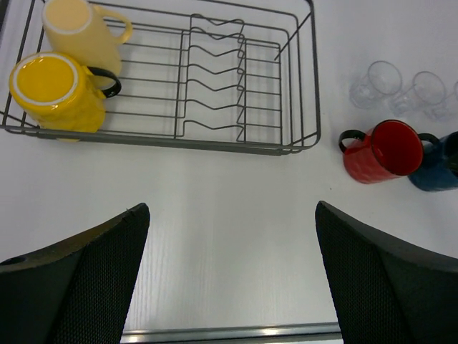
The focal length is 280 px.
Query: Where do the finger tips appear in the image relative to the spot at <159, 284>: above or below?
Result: above
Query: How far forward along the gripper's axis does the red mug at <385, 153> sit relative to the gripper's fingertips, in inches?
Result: 10.0 in
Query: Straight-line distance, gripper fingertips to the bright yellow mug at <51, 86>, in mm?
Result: 298 mm
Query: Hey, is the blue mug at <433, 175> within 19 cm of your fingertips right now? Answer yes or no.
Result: no
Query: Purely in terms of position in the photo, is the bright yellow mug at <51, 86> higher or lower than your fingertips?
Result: higher
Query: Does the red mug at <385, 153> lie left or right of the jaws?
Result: right
